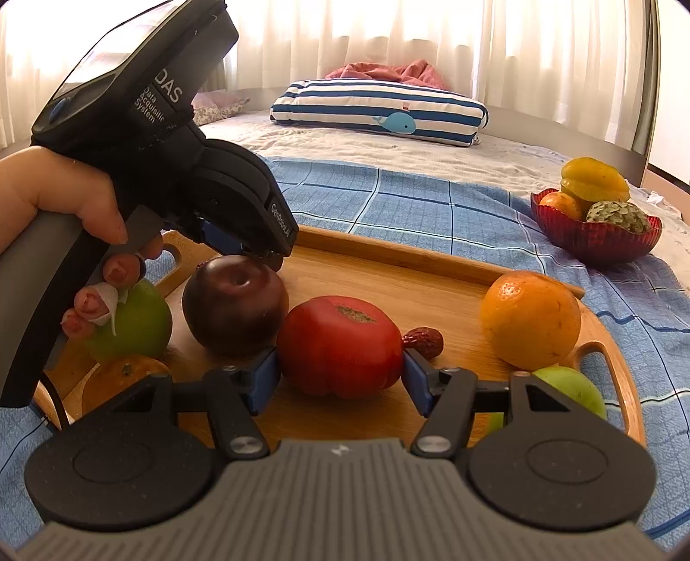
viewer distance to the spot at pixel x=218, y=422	0.064 m
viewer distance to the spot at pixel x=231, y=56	1.390 m
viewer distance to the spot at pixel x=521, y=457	0.048 m
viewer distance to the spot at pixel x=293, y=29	1.263 m
